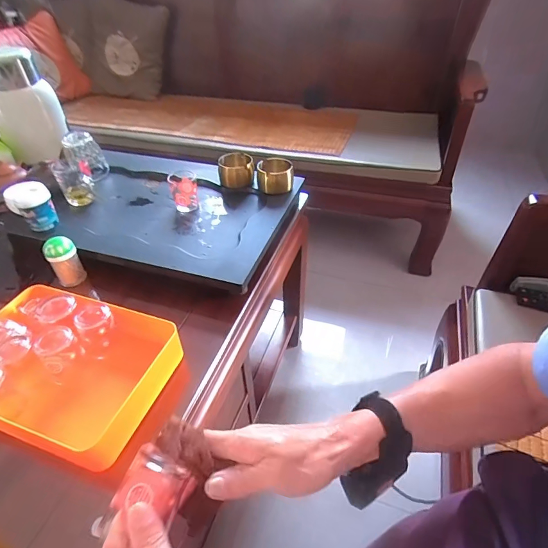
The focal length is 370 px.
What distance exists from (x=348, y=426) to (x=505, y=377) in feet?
0.544

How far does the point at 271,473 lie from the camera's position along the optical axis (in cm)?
29.6

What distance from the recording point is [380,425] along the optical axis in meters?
0.337

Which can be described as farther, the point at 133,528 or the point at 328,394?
the point at 328,394

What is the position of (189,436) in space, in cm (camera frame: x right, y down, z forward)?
(-7.3, 14.0, 32.2)

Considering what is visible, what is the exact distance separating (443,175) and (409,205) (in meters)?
0.136

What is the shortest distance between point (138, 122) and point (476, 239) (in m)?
1.441

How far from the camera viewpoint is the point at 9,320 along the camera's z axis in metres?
0.529

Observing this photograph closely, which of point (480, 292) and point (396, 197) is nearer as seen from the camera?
point (480, 292)

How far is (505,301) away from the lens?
0.759 m

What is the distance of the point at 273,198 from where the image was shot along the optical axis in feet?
2.546

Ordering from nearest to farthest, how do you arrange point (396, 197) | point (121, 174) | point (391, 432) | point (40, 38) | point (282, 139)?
point (391, 432) < point (121, 174) < point (396, 197) < point (282, 139) < point (40, 38)

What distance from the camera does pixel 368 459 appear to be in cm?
33.5

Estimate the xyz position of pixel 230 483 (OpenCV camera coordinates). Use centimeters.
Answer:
(-3.5, 17.0, 30.3)

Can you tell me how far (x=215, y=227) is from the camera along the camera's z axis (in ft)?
2.369

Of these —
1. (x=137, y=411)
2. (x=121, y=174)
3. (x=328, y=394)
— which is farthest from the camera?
(x=328, y=394)

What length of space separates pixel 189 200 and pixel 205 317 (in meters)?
0.249

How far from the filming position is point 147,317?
0.537 meters

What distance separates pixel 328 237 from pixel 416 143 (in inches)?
18.14

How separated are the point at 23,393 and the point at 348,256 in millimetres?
1192

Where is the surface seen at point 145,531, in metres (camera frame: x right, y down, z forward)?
(-0.095, 0.191, 0.275)

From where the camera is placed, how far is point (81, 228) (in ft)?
2.364

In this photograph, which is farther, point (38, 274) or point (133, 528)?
point (38, 274)
